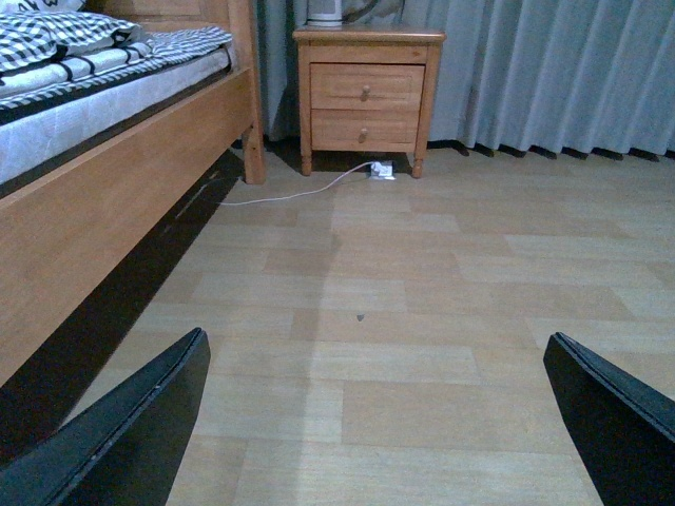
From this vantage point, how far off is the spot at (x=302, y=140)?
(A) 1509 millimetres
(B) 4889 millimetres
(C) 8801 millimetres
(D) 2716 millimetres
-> (A)
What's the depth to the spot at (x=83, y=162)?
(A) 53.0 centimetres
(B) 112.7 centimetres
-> (A)
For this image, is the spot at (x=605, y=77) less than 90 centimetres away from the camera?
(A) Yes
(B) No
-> (B)
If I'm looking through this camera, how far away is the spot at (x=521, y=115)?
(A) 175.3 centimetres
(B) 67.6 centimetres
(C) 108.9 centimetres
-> (A)
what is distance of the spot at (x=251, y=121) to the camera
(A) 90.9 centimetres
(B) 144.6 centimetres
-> (B)
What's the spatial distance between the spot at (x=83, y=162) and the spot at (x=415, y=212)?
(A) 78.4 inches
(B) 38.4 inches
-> (B)
